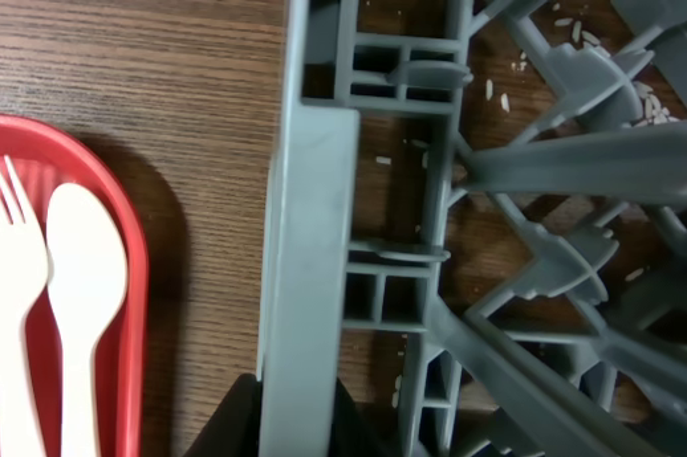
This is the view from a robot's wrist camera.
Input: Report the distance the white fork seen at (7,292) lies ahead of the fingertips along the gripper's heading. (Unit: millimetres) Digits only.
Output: 56
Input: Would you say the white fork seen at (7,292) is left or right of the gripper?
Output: left
